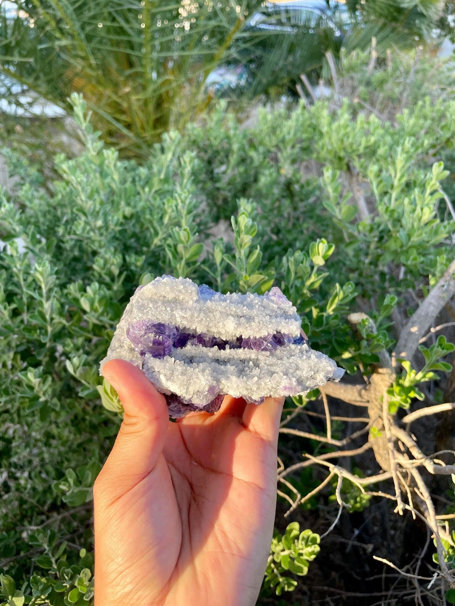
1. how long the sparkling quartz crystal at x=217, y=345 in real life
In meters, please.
0.110 meters
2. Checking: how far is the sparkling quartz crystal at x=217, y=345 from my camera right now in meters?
0.245 meters
